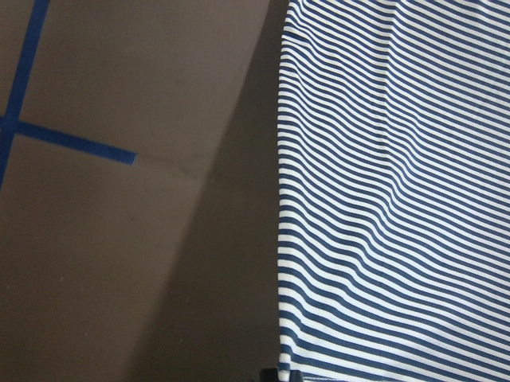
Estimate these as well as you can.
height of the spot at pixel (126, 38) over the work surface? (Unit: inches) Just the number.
0.0
